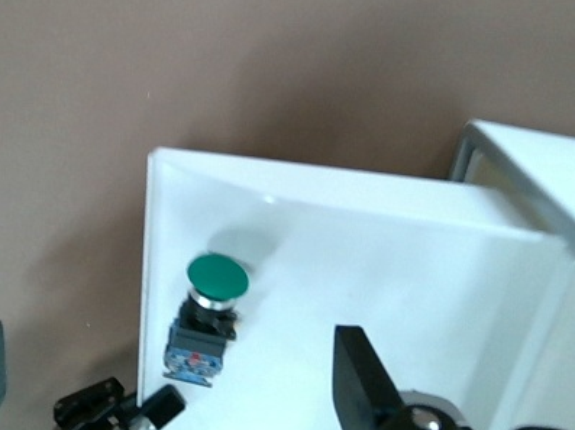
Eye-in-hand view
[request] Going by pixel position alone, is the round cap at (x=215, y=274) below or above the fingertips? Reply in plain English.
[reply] The round cap at (x=215, y=274) appears above the fingertips in the 2D image.
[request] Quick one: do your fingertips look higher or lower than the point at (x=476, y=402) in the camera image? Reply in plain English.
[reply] The fingertips are higher in the camera image.
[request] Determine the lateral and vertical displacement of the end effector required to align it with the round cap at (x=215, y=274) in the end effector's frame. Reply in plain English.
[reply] The gripper should go 14 mm right and 34 mm down.
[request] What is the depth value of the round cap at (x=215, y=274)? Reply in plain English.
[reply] Depth: 309 mm.
